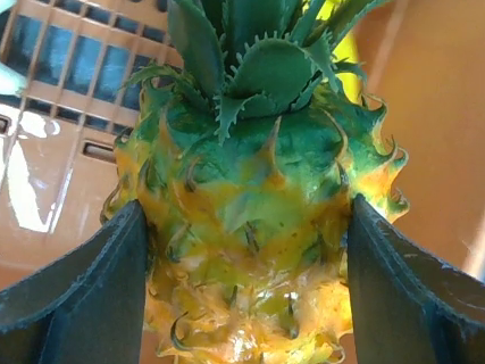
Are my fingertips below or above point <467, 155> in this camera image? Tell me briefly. The fingertips appear below point <467, 155> in the camera image.
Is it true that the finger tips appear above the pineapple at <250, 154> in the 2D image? No.
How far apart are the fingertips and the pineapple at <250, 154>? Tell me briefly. Right now, the pineapple at <250, 154> is 3.0 cm from the gripper tips.
